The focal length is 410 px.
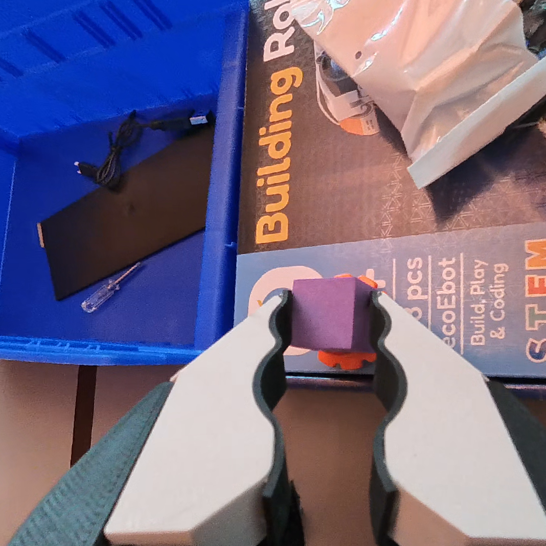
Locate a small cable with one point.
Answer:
[116,158]

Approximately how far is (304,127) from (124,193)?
0.615 ft

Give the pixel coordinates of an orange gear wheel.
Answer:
(344,356)

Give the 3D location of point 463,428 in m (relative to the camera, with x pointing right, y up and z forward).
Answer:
(0.037, -0.031, 0.072)

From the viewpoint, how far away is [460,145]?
14.7 cm

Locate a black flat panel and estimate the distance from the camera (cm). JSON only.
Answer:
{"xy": [127, 217], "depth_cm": 34.5}

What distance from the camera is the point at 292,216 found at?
0.679ft

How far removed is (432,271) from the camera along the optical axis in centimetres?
16.5

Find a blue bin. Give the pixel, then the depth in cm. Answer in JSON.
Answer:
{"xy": [26, 126], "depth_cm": 42.1}

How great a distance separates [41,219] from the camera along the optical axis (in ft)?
1.317

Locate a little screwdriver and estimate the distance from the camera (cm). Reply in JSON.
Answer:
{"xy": [108, 288], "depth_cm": 33.3}

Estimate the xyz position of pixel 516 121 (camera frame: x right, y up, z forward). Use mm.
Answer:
(96, 58, 162)

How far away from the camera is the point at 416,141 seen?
0.162 m

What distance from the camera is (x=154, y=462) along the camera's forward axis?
73mm

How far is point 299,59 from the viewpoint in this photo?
8.85 inches

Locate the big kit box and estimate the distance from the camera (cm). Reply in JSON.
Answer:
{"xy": [530, 222], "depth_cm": 15.0}

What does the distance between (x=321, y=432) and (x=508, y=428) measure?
0.172 m

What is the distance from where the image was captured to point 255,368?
3.81 inches
